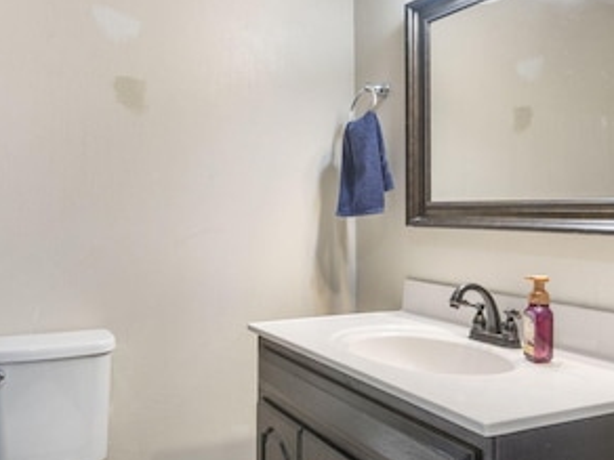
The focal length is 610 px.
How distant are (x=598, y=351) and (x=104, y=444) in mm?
1355

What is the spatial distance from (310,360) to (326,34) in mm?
1323

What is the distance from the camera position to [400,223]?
2.13 m

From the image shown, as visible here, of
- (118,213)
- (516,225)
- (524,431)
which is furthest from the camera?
(118,213)

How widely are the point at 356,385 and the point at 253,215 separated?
0.97 metres

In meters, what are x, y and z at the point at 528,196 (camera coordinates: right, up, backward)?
(0.56, 0.09, -1.63)

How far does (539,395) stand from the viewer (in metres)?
1.15

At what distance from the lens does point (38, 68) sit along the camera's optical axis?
6.02 ft

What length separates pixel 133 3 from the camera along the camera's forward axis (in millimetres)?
1970

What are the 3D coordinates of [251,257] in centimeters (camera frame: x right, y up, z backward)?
(-21, -10, -218)

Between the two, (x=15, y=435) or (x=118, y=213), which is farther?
(x=118, y=213)

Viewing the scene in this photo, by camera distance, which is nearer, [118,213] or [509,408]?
[509,408]

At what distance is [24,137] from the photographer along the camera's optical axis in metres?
1.82

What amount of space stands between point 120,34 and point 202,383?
3.95 ft

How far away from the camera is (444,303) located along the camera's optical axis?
6.20ft

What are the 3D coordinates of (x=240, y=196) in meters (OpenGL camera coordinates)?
(-0.24, 0.12, -2.16)

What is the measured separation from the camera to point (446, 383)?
47.9 inches

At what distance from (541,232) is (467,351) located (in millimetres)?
348

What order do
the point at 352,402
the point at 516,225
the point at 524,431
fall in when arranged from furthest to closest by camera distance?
the point at 516,225
the point at 352,402
the point at 524,431

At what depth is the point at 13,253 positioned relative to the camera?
180cm

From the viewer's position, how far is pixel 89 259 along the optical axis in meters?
1.91

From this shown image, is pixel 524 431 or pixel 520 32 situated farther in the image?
pixel 520 32

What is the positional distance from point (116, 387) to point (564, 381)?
4.41 feet
